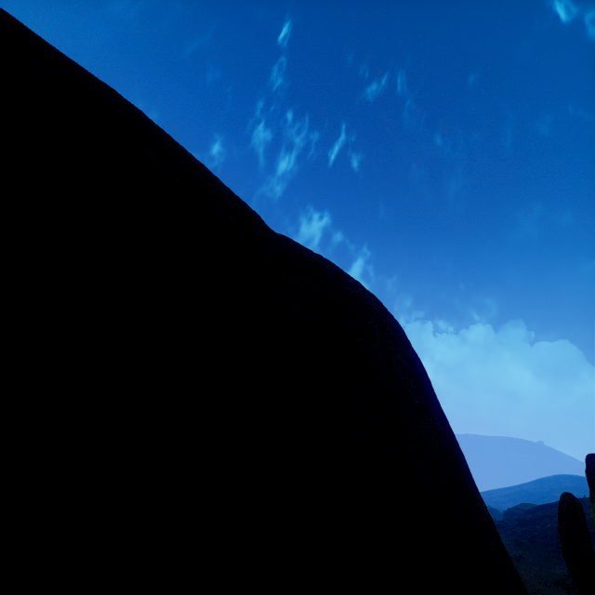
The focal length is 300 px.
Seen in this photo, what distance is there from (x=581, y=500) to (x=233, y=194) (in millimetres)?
43876

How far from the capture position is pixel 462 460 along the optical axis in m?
3.11

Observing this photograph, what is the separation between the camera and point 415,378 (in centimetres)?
322

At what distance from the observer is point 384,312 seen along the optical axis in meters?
4.02

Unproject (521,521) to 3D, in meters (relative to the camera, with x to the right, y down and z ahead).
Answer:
(20.70, 20.70, 27.55)

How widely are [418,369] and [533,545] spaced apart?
3001cm

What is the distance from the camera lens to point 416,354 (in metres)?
3.79

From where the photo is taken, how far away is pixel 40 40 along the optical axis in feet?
4.93

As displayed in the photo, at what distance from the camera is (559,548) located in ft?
66.4

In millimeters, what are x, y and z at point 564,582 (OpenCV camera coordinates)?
(11511, 12272, 12812)

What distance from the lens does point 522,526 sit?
26.2 meters

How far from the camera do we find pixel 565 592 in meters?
11.8

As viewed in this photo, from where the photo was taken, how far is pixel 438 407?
10.9 ft

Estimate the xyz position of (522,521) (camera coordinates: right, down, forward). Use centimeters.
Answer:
(2072, 2055, 2734)
